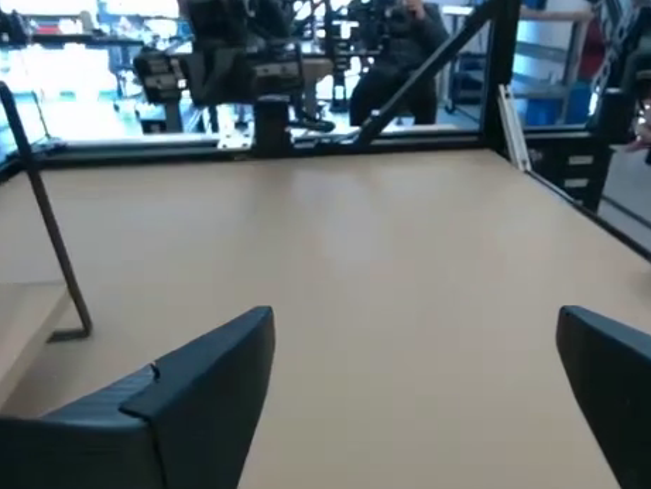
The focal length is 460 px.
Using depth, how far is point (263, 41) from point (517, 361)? 44.1 centimeters
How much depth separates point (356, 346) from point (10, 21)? 334.5 centimeters
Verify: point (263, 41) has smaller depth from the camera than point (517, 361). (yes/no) no
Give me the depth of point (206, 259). 47.2 centimeters
